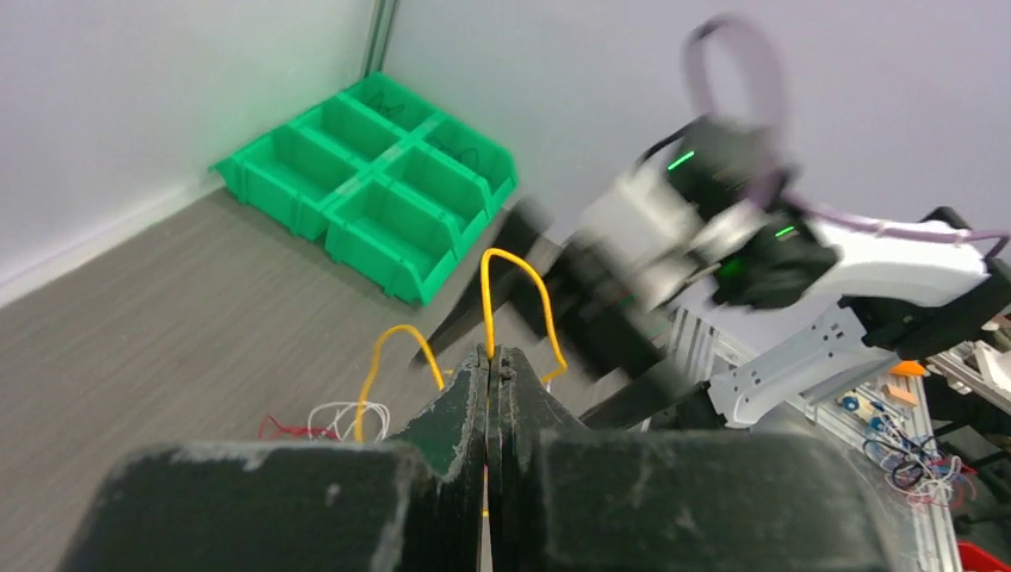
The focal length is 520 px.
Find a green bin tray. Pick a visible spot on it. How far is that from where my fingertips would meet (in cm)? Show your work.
Where the fingertips would meet: at (494, 351), depth ≈ 14.9 cm
Green bin tray: at (380, 179), depth ≈ 76.6 cm
Ahead = object depth − fingertip depth = 76.6 − 14.9 = 61.7 cm
Right of the fingertips ≈ -18.2 cm
Down from the fingertips ≈ -17.9 cm
Straight-line distance = √(ahead² + right² + down²) = √(61.7² + (-18.2)² + (-17.9)²) = 66.8 cm
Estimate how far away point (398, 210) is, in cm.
78.0
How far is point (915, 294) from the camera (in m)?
0.428
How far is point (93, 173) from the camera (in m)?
0.579
